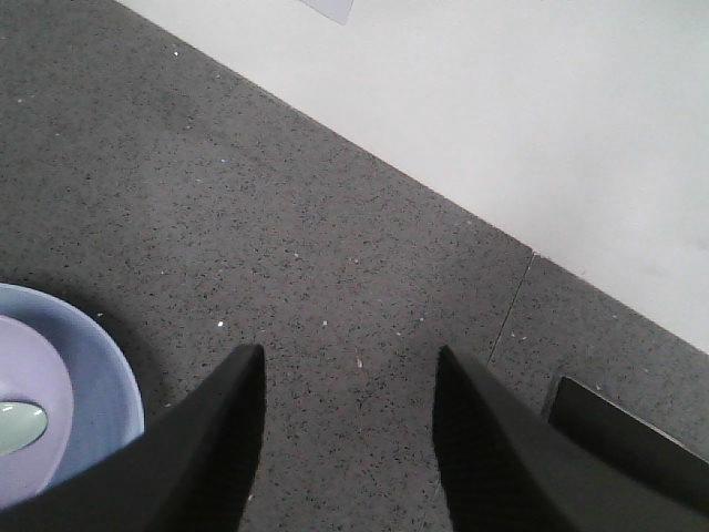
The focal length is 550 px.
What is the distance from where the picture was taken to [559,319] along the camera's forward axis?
19.62 inches

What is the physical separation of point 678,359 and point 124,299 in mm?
473

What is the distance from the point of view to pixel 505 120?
17.46 inches

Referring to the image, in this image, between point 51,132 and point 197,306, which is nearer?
point 197,306

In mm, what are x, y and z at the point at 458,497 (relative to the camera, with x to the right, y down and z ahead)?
(18, 46, 103)

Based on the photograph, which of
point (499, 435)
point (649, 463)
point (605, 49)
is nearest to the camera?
point (499, 435)

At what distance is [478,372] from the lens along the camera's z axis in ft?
0.345

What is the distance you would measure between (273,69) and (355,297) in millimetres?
237

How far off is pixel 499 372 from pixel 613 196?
0.169 meters

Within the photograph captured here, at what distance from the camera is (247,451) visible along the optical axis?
0.340 feet

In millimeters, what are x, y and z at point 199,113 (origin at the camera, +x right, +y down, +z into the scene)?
(-153, -126, 524)

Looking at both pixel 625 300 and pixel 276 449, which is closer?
pixel 276 449

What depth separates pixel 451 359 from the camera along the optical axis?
0.113 metres

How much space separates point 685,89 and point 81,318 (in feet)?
1.385

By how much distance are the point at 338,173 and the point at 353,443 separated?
24.8 cm

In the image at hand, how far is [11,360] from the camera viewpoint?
356mm

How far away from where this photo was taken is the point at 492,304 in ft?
1.610

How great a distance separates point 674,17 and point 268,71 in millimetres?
342

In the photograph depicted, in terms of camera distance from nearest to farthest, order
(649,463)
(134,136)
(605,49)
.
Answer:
1. (605,49)
2. (649,463)
3. (134,136)

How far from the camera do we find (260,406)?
11.4 cm

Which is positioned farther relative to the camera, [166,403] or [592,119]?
[592,119]

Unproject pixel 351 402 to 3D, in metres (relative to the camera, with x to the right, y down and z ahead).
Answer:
(-0.008, 0.117, 0.415)

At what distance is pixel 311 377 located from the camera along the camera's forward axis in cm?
41.7
